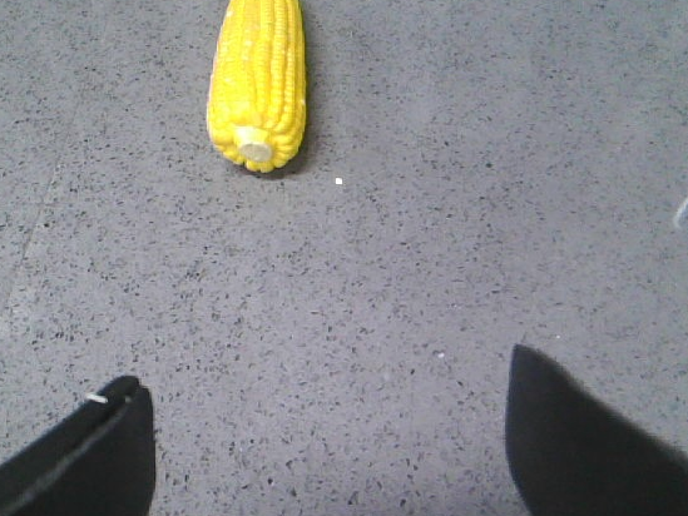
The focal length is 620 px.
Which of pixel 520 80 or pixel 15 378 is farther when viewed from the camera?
pixel 520 80

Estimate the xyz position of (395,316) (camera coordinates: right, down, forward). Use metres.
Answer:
(0.024, 0.027, 0.285)

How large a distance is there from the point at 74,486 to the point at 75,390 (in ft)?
0.641

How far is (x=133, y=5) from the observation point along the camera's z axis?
1.374 ft

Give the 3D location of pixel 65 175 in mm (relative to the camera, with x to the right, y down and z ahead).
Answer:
(-150, -44, 329)

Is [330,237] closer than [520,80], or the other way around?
[330,237]

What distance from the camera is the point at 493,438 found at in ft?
0.832

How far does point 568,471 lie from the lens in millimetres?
95

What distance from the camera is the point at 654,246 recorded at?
1.017ft

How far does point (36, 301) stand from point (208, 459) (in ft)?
0.374

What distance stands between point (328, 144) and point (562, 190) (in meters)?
0.127

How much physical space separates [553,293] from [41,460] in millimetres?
252

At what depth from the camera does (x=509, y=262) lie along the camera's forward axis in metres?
0.303

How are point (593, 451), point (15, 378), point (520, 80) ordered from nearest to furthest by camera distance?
1. point (593, 451)
2. point (15, 378)
3. point (520, 80)

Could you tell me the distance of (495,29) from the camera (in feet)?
1.341

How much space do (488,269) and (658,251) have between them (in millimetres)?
84

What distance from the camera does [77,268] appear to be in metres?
0.296

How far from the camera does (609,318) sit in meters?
0.286

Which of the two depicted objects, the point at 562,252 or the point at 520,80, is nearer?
the point at 562,252

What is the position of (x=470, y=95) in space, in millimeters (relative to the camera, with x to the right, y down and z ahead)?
(76, -97, 371)

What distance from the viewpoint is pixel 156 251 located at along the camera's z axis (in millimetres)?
303

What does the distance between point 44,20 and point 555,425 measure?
429mm

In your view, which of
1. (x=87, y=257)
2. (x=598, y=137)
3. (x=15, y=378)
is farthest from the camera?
(x=598, y=137)
